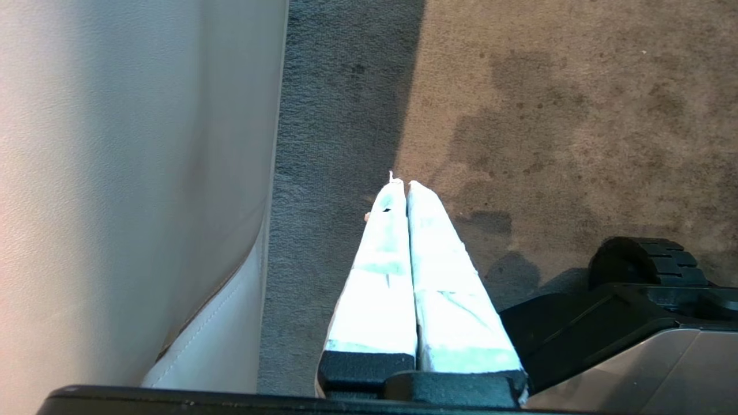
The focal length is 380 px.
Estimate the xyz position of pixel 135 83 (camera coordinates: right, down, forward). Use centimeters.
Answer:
(-7.3, -4.0, 11.6)

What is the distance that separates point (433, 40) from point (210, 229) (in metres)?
0.38

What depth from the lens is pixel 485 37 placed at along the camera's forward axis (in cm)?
46.3

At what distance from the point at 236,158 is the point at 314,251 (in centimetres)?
34.5

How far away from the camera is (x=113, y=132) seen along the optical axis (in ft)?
0.36

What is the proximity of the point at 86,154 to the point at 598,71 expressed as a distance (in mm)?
542

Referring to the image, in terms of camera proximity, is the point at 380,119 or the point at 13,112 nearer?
the point at 13,112

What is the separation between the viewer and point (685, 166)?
0.50m

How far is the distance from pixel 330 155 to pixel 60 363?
1.360 ft

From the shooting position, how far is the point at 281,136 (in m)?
0.51

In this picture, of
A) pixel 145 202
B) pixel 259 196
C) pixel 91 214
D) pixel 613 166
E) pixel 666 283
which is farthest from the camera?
pixel 613 166

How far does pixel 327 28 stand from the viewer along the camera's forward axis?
0.47 metres

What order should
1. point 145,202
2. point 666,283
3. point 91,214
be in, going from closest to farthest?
1. point 91,214
2. point 145,202
3. point 666,283

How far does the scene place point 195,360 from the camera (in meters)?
0.24

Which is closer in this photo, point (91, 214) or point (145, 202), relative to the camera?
point (91, 214)

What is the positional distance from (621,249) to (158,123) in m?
0.54

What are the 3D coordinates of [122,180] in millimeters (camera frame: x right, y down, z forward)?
(-81, -11, 121)

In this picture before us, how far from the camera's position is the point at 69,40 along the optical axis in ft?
0.31

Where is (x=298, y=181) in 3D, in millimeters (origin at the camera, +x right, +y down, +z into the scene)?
(-101, -45, 525)

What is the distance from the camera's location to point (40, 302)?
4.41 inches

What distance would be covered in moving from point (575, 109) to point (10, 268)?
1.799 ft

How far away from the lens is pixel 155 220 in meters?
0.14
